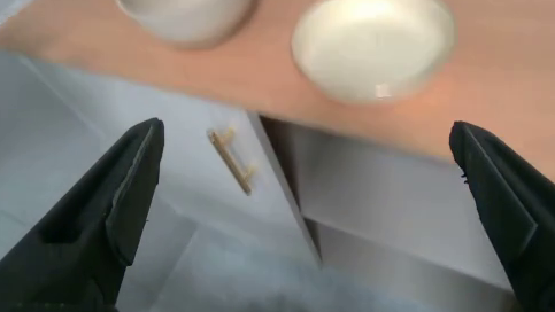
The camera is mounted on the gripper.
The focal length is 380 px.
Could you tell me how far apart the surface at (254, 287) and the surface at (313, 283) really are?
About 15.9 cm
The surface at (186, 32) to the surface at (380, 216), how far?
About 41.5 cm
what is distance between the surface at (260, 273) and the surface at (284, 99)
About 80.2 cm
